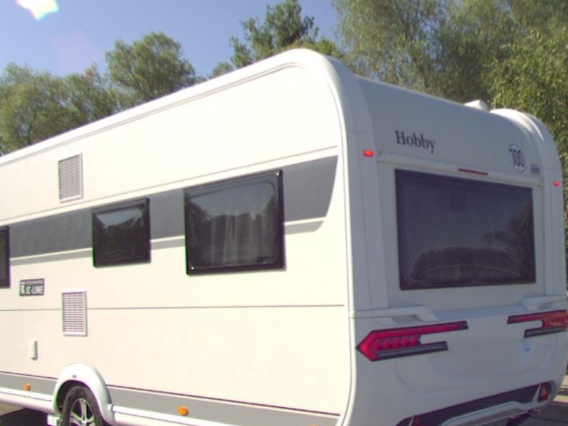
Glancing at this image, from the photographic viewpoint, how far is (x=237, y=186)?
4.29 metres

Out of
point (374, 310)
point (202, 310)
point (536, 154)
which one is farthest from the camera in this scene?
point (202, 310)

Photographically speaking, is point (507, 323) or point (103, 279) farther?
point (103, 279)

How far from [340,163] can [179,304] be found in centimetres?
163

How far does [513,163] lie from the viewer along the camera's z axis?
151 inches

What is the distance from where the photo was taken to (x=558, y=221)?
4.17 meters

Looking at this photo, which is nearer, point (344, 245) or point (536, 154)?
point (344, 245)

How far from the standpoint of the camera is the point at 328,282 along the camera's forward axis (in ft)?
12.0

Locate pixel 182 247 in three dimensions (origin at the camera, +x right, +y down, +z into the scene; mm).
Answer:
(-629, 216, 4701)

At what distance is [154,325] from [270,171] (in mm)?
1417

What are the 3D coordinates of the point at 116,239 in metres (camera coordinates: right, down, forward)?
(-1.15, 0.19, 5.27)

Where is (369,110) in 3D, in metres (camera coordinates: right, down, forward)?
(0.41, -0.48, 3.48)

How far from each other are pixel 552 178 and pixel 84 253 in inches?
133

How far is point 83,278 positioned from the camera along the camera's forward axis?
5615 millimetres

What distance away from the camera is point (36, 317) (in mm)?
6191

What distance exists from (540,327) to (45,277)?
4025 mm

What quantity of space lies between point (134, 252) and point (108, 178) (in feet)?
1.85

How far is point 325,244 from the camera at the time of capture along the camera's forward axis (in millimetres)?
3812

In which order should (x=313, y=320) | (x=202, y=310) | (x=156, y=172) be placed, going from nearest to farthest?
(x=313, y=320) < (x=202, y=310) < (x=156, y=172)

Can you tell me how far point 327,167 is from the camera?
3730 millimetres

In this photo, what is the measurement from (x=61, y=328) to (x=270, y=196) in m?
2.59

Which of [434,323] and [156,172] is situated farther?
[156,172]

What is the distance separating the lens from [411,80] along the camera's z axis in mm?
3270
